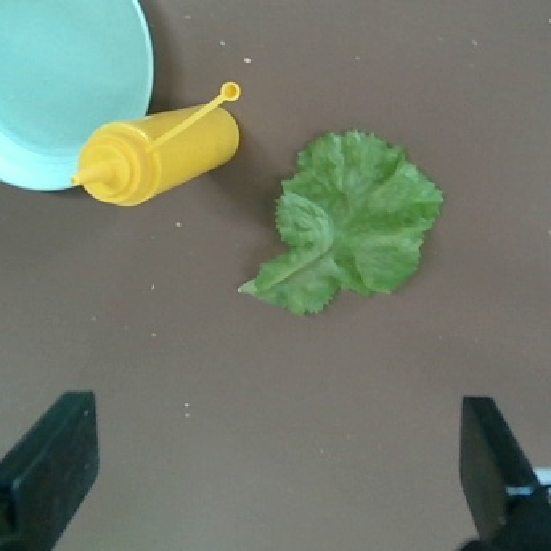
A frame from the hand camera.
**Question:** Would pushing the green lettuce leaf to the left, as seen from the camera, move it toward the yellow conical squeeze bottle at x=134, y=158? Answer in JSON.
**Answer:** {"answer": "yes"}

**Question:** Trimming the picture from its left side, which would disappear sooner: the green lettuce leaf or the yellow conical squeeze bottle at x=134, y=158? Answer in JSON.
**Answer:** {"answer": "the yellow conical squeeze bottle"}

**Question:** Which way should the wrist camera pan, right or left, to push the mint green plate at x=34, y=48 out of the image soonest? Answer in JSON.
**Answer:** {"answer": "right"}

